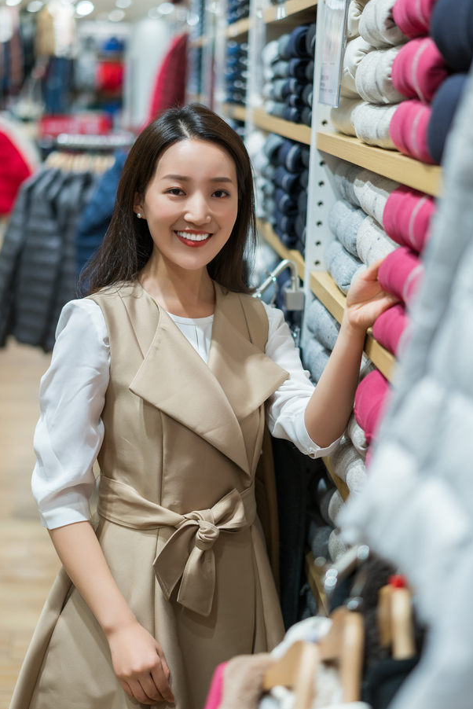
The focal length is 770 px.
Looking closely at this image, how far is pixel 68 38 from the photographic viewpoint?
9.43 m

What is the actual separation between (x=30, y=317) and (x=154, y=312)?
226 centimetres

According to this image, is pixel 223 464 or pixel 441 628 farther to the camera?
pixel 223 464

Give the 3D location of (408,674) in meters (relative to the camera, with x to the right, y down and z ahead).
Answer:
(0.15, 0.29, 0.69)

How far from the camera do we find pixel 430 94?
884 millimetres

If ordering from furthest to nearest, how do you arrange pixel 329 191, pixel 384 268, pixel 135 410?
pixel 329 191, pixel 135 410, pixel 384 268

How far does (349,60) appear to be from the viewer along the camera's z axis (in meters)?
1.34

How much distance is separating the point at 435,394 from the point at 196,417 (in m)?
0.83

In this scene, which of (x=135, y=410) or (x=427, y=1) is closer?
(x=427, y=1)

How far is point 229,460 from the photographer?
1.47 meters

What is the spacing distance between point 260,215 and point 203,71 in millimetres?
2215

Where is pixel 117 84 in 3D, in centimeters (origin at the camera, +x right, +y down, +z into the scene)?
(-169, -383, 1079)

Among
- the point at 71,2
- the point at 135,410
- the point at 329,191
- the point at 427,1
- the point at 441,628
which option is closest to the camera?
the point at 441,628

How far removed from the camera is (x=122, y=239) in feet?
5.20

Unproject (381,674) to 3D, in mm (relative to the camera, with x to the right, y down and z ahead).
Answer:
(129, 285, 687)

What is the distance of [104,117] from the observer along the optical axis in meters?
10.4

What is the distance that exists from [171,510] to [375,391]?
0.49 metres

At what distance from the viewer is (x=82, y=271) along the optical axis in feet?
5.44

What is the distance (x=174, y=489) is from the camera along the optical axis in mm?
1435

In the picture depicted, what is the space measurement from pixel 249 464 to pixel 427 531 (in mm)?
954

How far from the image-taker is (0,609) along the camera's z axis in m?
2.63

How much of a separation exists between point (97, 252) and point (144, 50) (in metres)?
9.31

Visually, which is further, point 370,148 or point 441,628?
point 370,148
